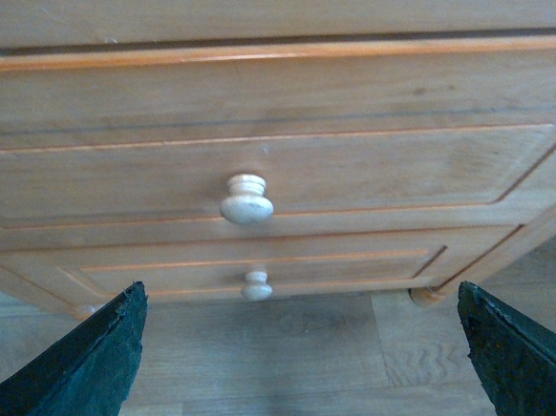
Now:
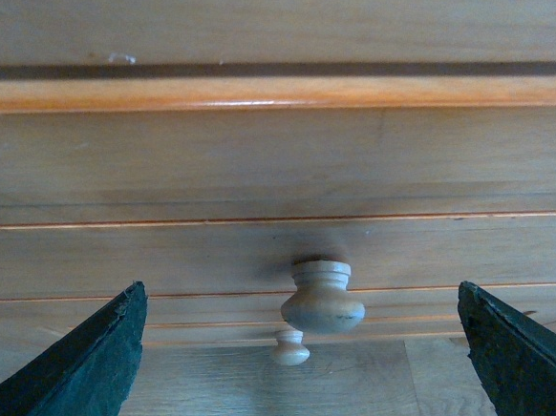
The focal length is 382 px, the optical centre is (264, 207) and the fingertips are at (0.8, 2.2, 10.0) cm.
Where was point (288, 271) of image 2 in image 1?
[225, 184]
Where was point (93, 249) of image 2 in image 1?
[98, 168]
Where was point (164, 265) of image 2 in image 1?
[144, 183]
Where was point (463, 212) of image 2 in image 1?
[317, 132]
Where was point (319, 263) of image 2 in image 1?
[242, 176]
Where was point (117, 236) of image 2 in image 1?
[114, 153]
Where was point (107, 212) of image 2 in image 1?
[106, 135]
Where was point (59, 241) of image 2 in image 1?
[78, 161]
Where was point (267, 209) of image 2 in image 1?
[198, 131]
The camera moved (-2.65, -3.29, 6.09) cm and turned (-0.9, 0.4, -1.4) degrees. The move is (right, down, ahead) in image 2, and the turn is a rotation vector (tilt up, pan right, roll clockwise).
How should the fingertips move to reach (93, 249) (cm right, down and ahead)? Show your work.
In image 1: (98, 168)
Lens distortion: small
With the camera's turn undone = (98, 168) rotated by (0.9, -0.4, 1.4) degrees = (96, 158)
Shift in y = 158 − 249 = -91 px
Pixels from centre = 158 − 207 = -49 px
Depth = (focal length × move down − pixels from centre × move ahead) ÷ shift = (382 × (-3.29) − (-49) × 6.09) ÷ (-91) = (-1256.78 − (-298.41)) ÷ (-91) = -958.37 ÷ (-91) = 10.5 cm
Right of the camera = (x − centre x) × depth ÷ focal length = (93 − 264) × 10.5 ÷ 382 = -4.7 cm
Down from the camera = (y − centre y) × depth ÷ focal length = (249 − 207) × 10.5 ÷ 382 = 1.2 cm
Offset = (right, down, depth) − fingertips = (-4.7, 1.2, 10.5) − (0.8, 2.2, 10.0) = (-5.5, -1.0, 0.5) cm
Between the fingers? no
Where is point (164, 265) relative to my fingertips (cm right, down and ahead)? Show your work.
In image 1: (144, 183)
Lens distortion: small
With the camera's turn undone = (144, 183) rotated by (0.9, -0.4, 1.4) degrees = (142, 174)
Shift in y = 174 − 265 = -91 px
Pixels from centre = 174 − 207 = -33 px
Depth = (focal length × move down − pixels from centre × move ahead) ÷ shift = (382 × (-3.29) − (-33) × 6.09) ÷ (-91) = (-1256.78 − (-200.97)) ÷ (-91) = -1055.81 ÷ (-91) = 11.6 cm
Right of the camera = (x − centre x) × depth ÷ focal length = (164 − 264) × 11.6 ÷ 382 = -3.0 cm
Down from the camera = (y − centre y) × depth ÷ focal length = (265 − 207) × 11.6 ÷ 382 = 1.8 cm
Offset = (right, down, depth) − fingertips = (-3.0, 1.8, 11.6) − (0.8, 2.2, 10.0) = (-3.8, -0.4, 1.6) cm
Between the fingers? no
